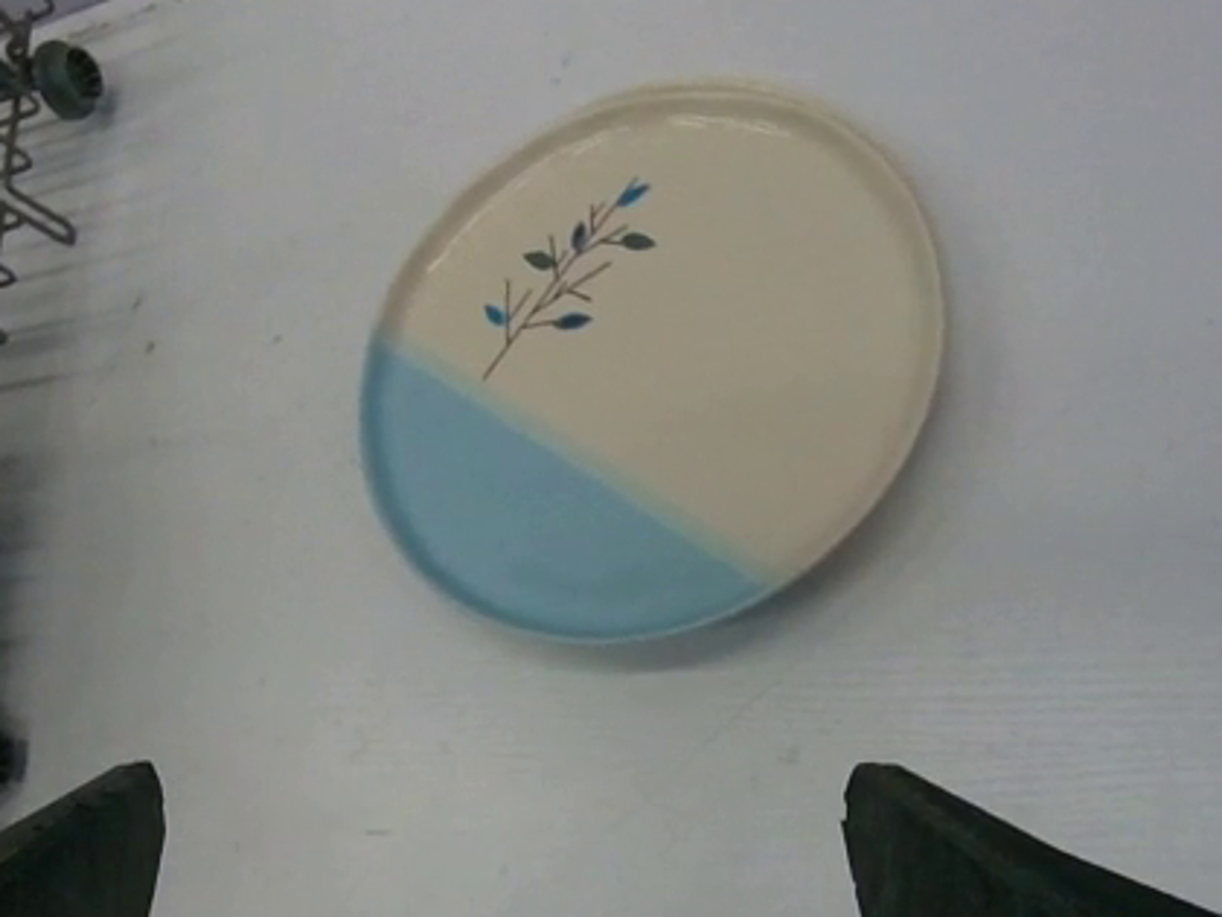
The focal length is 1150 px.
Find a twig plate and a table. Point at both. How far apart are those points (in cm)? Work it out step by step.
Twig plate: at (659, 347), depth: about 40.5 cm
Table: at (1197, 668), depth: about 32.2 cm
Difference in the image plane: about 18.0 cm
Depth difference = 40.5 - 32.2 = 8.3 cm
Straight-line distance = sqrt(difference in the image plane^2 + depth difference^2) = sqrt(18.0^2 + 8.3^2) = 19.8 cm
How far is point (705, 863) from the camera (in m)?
0.36
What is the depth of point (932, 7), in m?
0.40
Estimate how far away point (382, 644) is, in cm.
43.1
